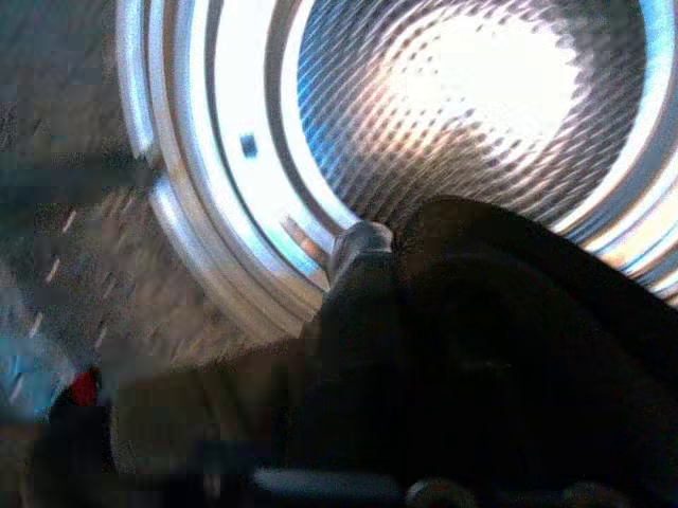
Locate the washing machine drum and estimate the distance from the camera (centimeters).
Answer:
[465,116], 38.1 centimeters

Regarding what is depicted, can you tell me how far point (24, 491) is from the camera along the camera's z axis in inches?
3.26

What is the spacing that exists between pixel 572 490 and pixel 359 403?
0.113ft

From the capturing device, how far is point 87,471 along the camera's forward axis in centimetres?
6.3

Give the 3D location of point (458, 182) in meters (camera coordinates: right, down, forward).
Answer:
(0.111, -0.060, 0.397)

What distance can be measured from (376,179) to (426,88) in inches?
3.69

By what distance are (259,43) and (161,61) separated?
0.090 metres

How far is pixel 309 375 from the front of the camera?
73mm

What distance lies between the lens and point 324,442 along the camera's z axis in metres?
0.064

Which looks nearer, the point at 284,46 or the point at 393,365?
the point at 393,365

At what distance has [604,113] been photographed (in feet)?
1.161

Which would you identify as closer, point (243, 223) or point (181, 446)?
point (181, 446)

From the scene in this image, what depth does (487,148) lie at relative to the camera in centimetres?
38.3

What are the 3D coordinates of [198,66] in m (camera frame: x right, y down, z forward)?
(-0.130, -0.168, 0.394)

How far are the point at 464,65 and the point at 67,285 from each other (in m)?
0.392

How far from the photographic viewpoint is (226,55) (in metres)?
0.398

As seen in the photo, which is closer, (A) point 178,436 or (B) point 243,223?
(A) point 178,436

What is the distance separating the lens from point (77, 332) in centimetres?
36.6
